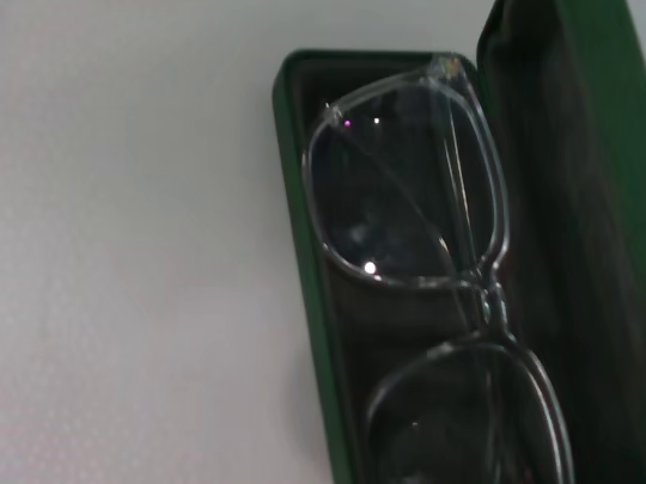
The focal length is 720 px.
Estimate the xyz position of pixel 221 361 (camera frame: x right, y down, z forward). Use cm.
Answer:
(-2.7, 3.2, 19.7)

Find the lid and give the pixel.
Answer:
[619,245]

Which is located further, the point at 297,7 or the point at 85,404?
the point at 297,7

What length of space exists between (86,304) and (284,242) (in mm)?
56

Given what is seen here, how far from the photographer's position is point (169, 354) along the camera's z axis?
0.193 metres

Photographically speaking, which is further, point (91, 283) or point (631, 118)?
point (91, 283)

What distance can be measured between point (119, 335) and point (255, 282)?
0.128 ft

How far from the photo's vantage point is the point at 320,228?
203 millimetres

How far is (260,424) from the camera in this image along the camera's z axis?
0.195 metres

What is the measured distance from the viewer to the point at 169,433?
0.188 m

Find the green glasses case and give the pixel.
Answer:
(316, 306)

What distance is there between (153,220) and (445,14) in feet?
0.413

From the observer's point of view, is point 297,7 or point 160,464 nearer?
point 160,464

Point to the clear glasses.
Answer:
(421, 201)

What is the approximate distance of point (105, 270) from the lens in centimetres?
19.4

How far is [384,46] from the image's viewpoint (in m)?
0.239

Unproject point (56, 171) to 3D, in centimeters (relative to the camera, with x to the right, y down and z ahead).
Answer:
(-7.2, -1.9, 19.8)

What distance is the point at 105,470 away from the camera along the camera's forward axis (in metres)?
0.181

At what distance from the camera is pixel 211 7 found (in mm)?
226
